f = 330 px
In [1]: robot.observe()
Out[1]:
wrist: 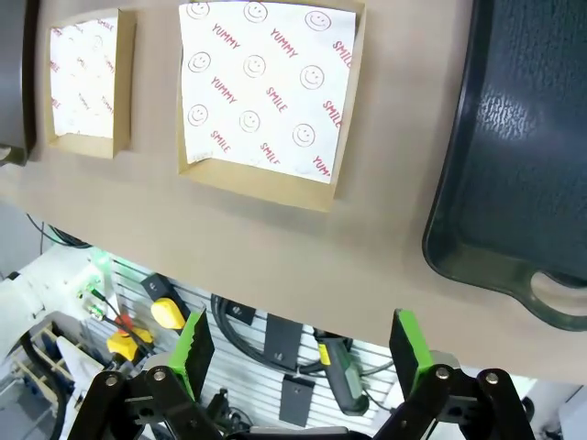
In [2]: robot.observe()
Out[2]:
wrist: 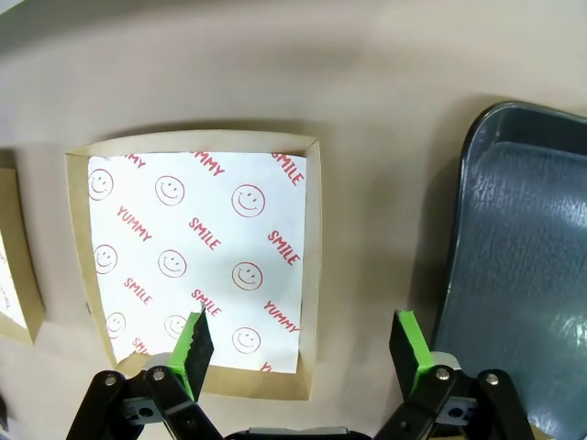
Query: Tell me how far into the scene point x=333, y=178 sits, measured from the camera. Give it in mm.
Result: 165
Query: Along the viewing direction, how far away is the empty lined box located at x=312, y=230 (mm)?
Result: 171
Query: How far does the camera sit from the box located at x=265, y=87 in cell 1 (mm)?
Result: 237
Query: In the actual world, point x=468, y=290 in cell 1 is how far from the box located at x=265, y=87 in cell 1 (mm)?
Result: 231
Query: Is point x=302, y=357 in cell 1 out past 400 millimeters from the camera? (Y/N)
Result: Y.
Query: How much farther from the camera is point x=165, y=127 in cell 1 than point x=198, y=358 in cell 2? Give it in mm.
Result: 165
